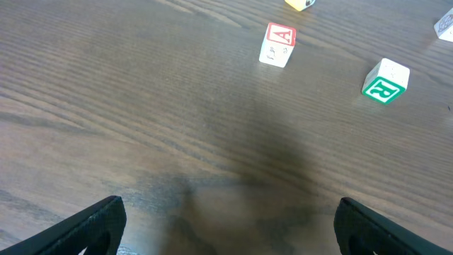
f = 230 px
distance, fingertips to the white-and-green cube	222 mm
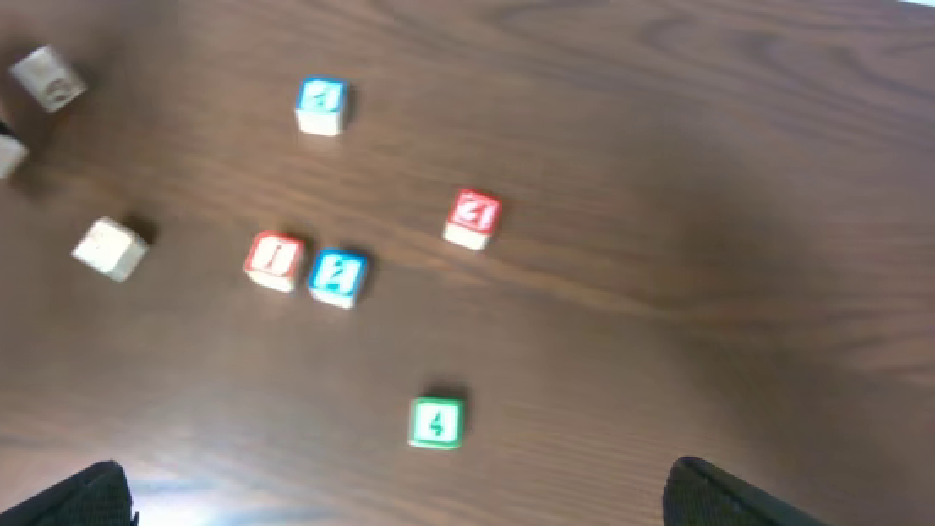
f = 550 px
distance, fingertips to the white-and-green cube at pixel (437, 416)	265 mm
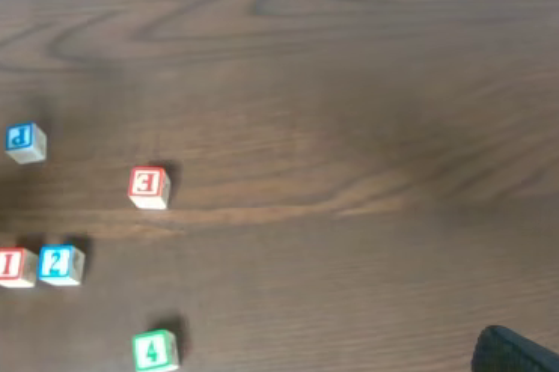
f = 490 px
distance, fingertips to the wooden cube at pixel (12, 259)	402 mm
